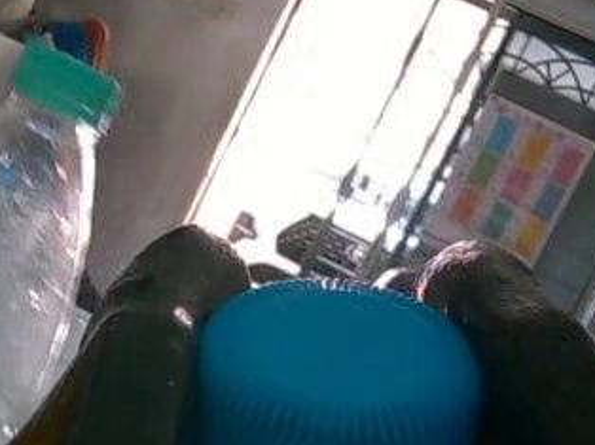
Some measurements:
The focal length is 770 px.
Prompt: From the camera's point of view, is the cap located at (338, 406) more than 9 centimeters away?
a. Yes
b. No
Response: b

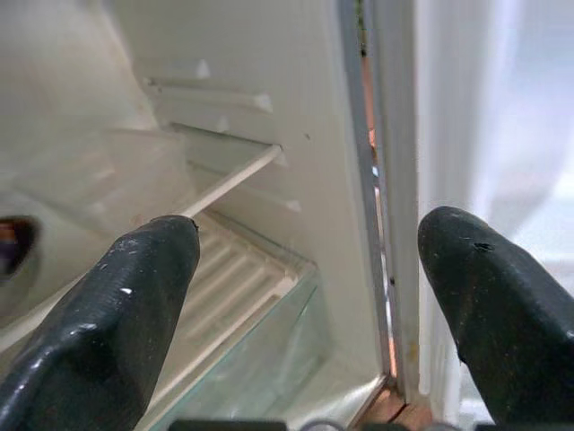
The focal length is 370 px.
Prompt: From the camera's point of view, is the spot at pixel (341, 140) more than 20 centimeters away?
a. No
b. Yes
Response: b

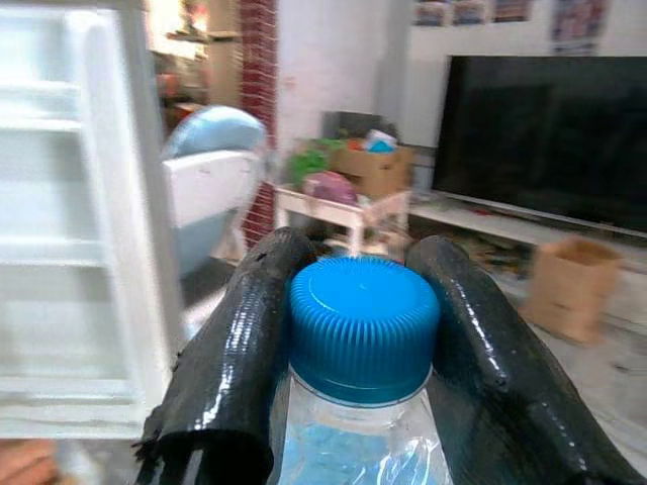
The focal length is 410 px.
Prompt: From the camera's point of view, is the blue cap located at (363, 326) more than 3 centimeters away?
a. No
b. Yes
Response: b

